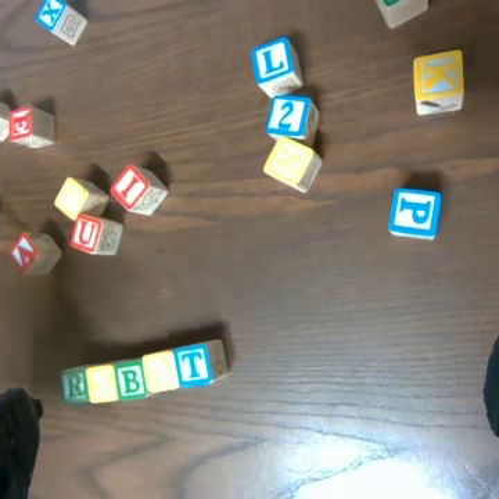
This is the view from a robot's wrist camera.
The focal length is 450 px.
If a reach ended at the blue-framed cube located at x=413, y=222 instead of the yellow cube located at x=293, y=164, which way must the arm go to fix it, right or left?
Left.
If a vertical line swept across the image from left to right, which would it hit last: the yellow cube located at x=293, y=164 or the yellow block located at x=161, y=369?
The yellow cube.
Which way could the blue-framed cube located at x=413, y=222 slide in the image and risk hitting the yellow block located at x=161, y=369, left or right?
Left.
